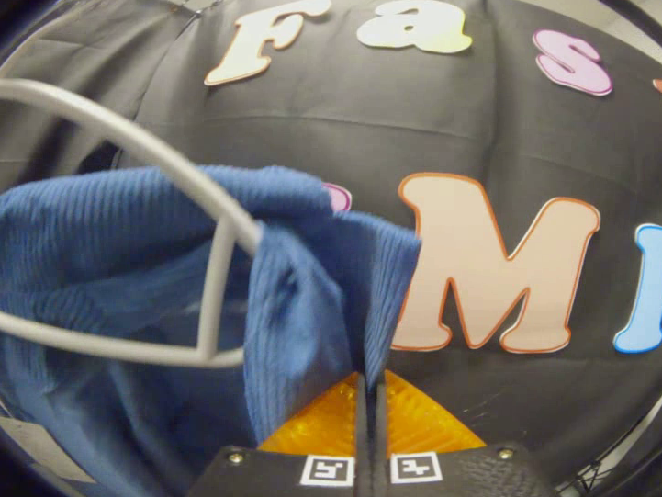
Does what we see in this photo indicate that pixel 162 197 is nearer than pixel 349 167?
Yes

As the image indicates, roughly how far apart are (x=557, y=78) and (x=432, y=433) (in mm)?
684

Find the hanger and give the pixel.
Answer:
(217, 284)

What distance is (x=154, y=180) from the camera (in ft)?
0.337

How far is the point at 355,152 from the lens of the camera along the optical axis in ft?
1.462

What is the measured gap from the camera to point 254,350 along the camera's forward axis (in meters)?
0.118

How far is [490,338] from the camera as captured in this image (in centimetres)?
38.7

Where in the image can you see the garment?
(145, 265)

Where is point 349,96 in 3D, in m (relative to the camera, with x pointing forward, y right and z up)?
(0.455, 0.024, 0.306)

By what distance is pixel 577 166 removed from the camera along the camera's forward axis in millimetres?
353

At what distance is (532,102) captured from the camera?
1.237ft

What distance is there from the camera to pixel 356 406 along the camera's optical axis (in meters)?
0.108

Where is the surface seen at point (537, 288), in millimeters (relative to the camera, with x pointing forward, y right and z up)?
(368, 317, -69)

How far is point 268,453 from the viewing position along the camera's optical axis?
69 mm

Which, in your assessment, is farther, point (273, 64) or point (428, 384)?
point (273, 64)

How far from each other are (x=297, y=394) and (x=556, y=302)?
449mm

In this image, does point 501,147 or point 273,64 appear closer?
point 501,147

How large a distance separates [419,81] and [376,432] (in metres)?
0.555

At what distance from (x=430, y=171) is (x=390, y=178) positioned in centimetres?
6.3
